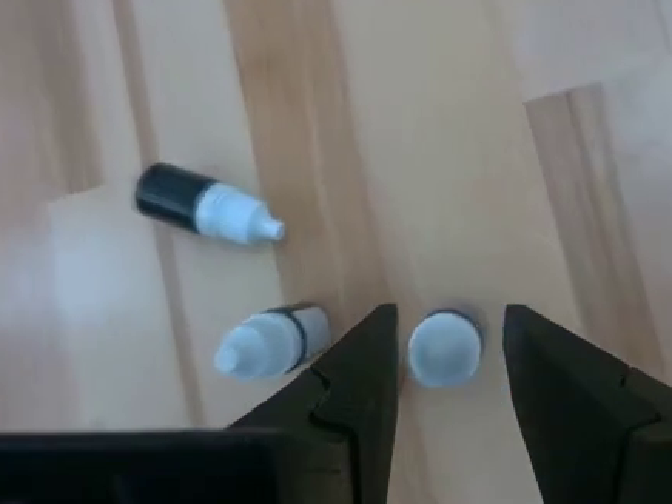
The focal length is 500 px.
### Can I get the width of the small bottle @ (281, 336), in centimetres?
1.7 centimetres.

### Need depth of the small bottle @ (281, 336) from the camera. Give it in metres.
0.133 metres.

